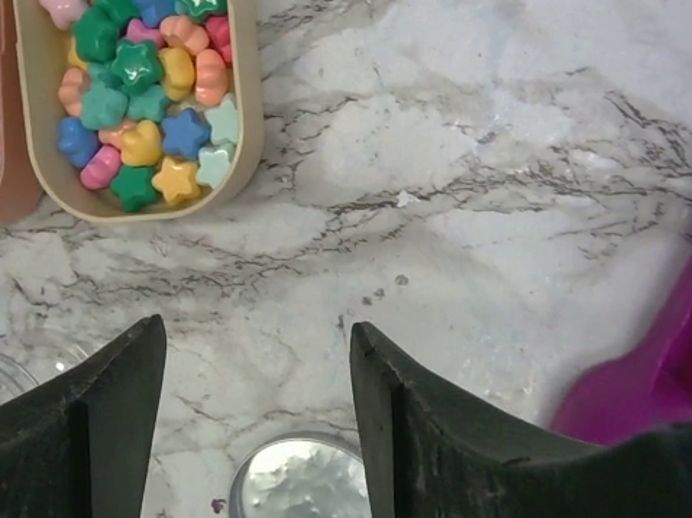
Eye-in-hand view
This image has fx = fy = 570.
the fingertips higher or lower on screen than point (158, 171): lower
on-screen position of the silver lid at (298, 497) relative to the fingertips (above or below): below
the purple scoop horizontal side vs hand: right
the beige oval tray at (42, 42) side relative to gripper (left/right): left
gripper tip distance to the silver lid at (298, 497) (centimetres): 17
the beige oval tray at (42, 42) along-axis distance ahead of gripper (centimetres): 16
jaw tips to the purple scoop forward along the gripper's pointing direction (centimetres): 2
